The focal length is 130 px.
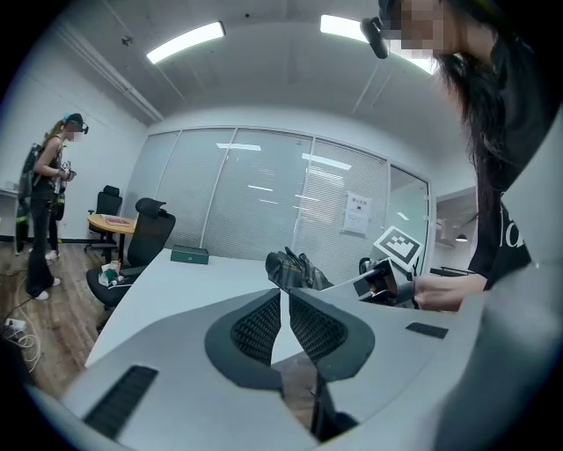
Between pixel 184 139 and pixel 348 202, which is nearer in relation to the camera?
pixel 348 202

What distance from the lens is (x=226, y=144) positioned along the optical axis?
1.566 metres

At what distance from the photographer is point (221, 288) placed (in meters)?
0.563

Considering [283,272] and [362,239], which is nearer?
[283,272]

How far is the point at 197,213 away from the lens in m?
1.504

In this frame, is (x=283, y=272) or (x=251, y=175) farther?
(x=251, y=175)

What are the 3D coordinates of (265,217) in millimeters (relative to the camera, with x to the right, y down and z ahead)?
(-189, -84, 1477)

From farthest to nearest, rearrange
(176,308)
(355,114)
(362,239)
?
1. (355,114)
2. (362,239)
3. (176,308)

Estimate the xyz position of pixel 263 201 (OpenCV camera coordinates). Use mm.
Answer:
(-212, -266, 1490)

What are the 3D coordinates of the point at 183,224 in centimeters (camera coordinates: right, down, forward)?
(-128.5, -0.6, 150.2)

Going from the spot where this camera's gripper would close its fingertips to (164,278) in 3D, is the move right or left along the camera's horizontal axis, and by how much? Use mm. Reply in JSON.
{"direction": "left", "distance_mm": 535}

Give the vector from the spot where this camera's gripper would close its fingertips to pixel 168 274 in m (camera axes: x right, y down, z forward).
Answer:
(-0.554, 0.186, 0.392)

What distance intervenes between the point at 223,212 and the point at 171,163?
1.274 meters

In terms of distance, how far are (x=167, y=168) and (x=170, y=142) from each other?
53.2cm

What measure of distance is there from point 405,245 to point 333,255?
4.490 ft

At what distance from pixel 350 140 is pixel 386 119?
100.0 cm

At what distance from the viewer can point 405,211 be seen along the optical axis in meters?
1.433

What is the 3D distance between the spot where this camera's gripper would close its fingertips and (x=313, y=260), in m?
1.398

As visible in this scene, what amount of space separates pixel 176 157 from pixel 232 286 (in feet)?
7.047

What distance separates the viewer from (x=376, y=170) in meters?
1.472

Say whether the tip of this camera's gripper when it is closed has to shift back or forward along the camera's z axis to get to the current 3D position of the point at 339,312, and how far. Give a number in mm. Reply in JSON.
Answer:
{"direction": "back", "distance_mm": 48}

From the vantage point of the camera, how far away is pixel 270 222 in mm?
1471

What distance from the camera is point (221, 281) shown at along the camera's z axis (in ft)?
2.075

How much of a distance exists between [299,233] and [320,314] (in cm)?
139.7

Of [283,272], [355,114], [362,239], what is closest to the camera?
[283,272]

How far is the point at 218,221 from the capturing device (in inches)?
58.64

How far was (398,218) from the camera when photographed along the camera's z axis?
142.9 cm
